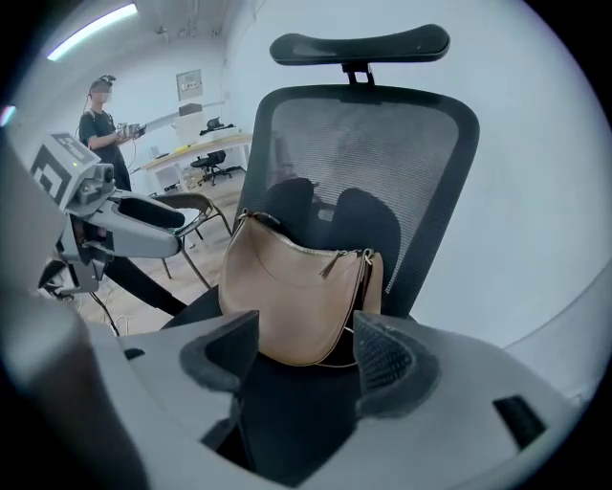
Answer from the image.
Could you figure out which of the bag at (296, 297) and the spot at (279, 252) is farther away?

the spot at (279, 252)

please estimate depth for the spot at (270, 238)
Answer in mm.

276mm

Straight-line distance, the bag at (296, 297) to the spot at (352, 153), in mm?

279mm

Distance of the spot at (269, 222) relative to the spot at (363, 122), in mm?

292mm

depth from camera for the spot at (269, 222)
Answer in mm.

291mm

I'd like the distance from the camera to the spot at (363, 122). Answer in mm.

236mm

